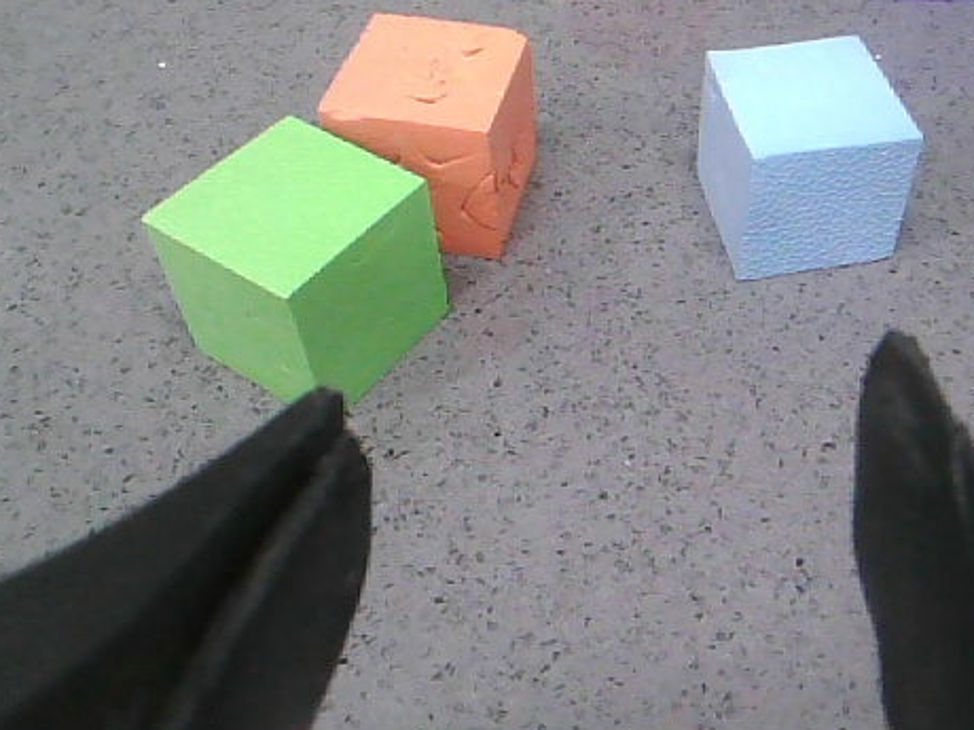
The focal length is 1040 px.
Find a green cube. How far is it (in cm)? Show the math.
Pixel: (303, 252)
Endpoints: (233, 153), (387, 371)
Apparent size = √((387 - 233)² + (371 - 153)²) = 267 px
Real size ≈ 8.5 cm
Depth = focal length × real size / apparent size = 1040 × 8.5 / 267 = 33.1 cm
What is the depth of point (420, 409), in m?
0.337
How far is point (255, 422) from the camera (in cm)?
33.3
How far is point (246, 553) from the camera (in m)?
0.085
